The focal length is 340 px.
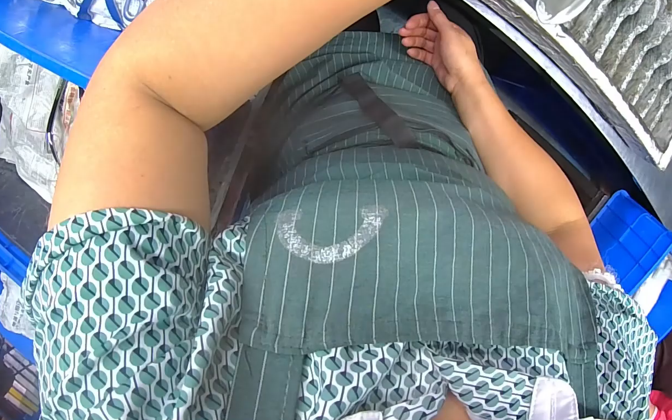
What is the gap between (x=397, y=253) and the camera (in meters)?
0.173

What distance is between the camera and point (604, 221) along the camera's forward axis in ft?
1.744

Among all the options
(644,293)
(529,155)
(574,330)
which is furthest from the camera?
(644,293)

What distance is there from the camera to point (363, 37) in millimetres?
448

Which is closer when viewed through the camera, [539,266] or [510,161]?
[539,266]

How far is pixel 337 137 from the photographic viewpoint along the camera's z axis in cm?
35.6

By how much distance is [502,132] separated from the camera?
0.332 meters

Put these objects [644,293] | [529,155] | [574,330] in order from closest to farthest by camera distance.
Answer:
1. [574,330]
2. [529,155]
3. [644,293]

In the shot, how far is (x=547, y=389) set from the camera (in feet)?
0.428

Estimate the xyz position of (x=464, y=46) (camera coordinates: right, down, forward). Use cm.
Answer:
(14.7, -19.0, 33.9)

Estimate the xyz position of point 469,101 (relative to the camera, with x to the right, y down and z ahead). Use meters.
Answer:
(0.152, -0.125, 0.353)

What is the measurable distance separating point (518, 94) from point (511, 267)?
3.114 ft

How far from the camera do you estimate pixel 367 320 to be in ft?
0.495

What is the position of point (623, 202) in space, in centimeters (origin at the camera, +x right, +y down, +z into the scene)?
(58.6, -1.4, 50.4)

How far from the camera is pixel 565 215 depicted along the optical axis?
0.295m

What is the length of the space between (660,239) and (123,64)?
0.722 m

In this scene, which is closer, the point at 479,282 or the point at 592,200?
the point at 479,282

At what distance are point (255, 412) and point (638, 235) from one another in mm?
670

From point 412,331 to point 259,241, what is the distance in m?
0.094

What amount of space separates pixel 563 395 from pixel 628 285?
48.2cm

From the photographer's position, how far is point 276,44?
0.501 ft

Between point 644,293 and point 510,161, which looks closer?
point 510,161

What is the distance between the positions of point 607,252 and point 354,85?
545 mm
